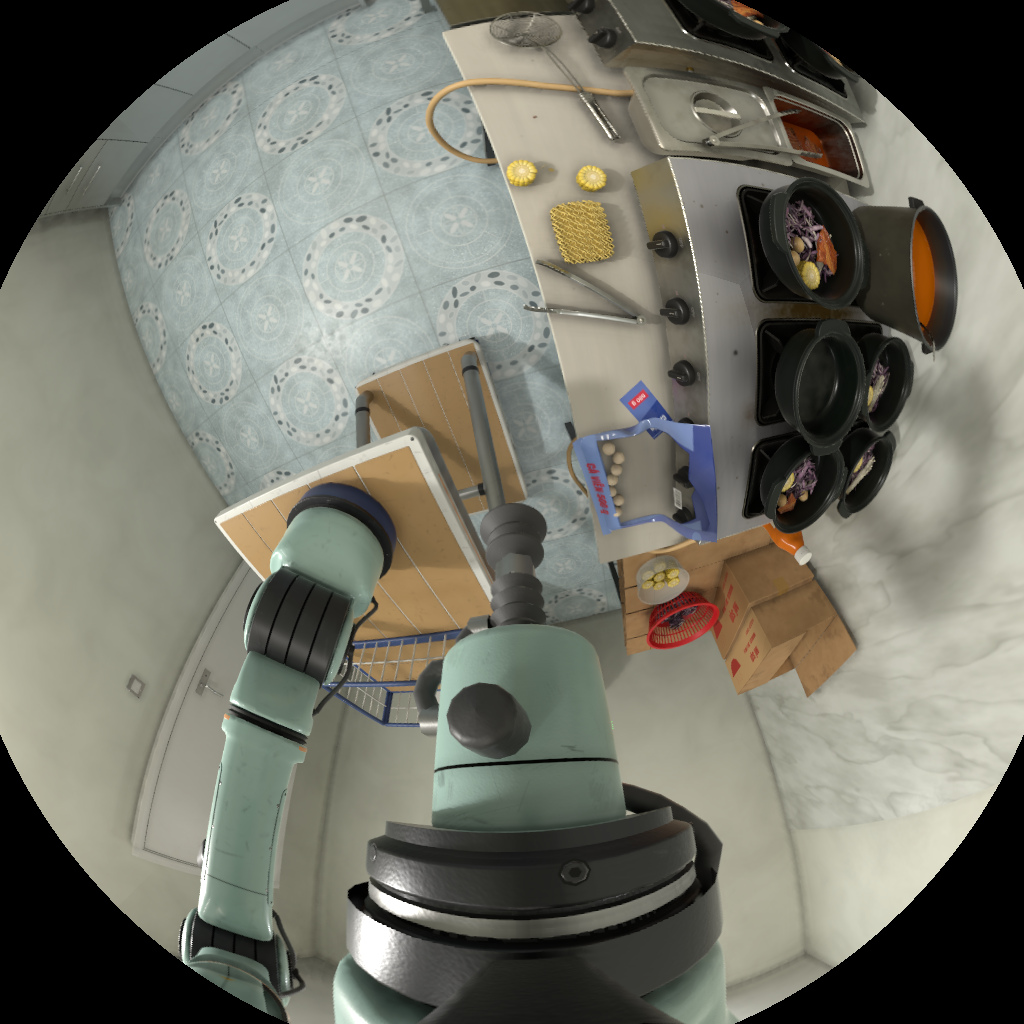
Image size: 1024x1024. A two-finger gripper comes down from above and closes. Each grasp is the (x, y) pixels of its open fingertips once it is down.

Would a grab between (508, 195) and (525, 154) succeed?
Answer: Yes

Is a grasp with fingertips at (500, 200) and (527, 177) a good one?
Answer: No

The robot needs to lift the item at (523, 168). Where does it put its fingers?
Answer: [[500, 172], [541, 178]]

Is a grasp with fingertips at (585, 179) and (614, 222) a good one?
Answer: No

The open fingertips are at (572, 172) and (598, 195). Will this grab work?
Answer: Yes

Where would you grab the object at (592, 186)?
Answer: [[573, 170], [605, 191]]

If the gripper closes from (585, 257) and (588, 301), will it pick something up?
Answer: No

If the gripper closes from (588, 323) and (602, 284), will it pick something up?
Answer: Yes

